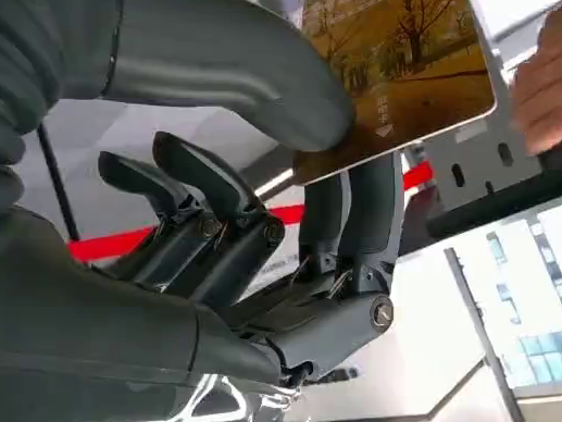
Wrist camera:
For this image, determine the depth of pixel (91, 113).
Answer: Approx. 224 cm.
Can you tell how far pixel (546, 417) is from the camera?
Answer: Approx. 395 cm.
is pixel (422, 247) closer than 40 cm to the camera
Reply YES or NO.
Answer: NO.
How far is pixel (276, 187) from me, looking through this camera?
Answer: Approx. 354 cm.
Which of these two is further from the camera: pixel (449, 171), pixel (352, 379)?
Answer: Pixel (352, 379).
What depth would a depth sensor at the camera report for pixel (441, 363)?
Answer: Approx. 322 cm.
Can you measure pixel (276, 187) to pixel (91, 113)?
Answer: Approx. 156 cm.
